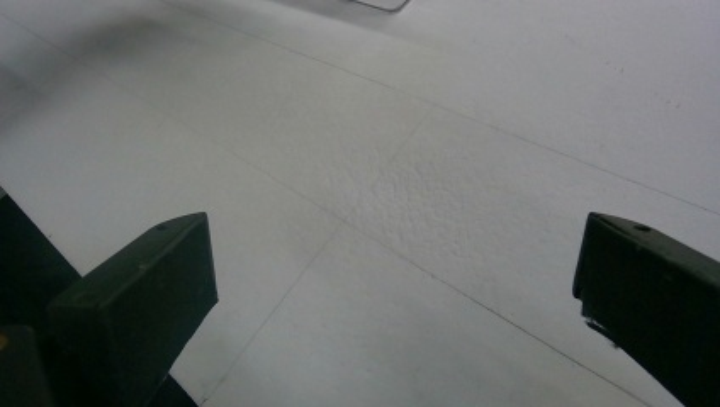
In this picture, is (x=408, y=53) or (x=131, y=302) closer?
(x=131, y=302)

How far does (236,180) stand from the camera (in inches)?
8.83

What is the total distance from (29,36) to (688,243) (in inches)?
20.97

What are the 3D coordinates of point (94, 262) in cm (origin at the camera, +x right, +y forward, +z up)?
(-15.5, 21.4, -3.5)

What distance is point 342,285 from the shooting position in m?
0.18

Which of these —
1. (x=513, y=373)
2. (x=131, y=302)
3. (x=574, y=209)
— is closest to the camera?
(x=131, y=302)

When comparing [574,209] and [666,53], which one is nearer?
[574,209]

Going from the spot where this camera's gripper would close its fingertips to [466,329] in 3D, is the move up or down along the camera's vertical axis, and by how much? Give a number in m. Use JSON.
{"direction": "down", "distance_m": 0.049}

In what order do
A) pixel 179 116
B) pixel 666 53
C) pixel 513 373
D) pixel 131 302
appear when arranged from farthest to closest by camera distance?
pixel 179 116 → pixel 666 53 → pixel 513 373 → pixel 131 302

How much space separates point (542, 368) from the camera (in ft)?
0.49

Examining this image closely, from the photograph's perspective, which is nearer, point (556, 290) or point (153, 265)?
point (153, 265)

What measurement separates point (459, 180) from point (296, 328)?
0.11 metres

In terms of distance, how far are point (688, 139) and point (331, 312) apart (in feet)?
0.65

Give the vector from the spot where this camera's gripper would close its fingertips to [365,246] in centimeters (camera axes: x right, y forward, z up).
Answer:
(-0.5, 7.5, -1.6)

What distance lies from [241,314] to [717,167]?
24.0cm

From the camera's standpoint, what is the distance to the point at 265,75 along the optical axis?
266 millimetres

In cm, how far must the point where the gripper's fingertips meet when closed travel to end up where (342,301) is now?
7.8

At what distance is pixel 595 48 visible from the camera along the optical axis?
223 mm

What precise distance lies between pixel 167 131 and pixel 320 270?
0.16 m

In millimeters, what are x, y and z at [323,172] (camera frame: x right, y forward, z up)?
(-21, 215, 18)

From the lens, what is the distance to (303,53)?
271 mm

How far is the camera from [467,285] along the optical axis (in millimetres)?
169

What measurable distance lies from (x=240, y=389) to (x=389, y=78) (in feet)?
0.65

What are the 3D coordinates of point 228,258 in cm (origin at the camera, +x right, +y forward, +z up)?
(-7.1, 19.9, -3.0)

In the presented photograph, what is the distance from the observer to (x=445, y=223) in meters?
0.19

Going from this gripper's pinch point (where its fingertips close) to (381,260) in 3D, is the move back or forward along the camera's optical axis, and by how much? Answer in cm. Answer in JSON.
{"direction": "forward", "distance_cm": 7.1}

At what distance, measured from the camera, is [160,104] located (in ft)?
0.89
